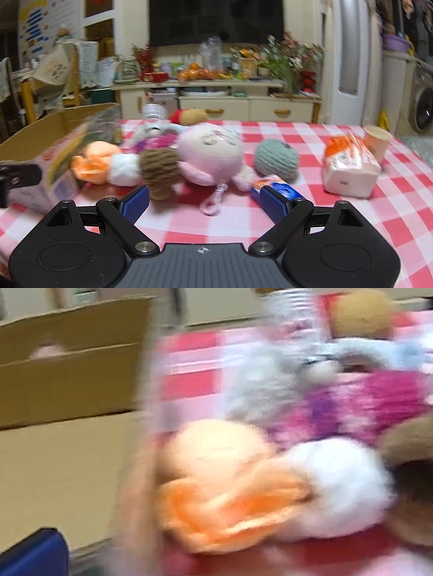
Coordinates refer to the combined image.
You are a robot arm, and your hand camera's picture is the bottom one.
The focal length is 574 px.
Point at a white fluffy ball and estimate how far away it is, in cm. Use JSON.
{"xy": [342, 484], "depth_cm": 27.2}
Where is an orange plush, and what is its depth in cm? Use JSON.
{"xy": [218, 488], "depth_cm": 27.2}
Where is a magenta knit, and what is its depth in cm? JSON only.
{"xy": [349, 408], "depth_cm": 34.6}
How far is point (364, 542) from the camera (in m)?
0.311
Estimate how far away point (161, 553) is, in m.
0.270
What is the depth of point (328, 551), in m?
0.307
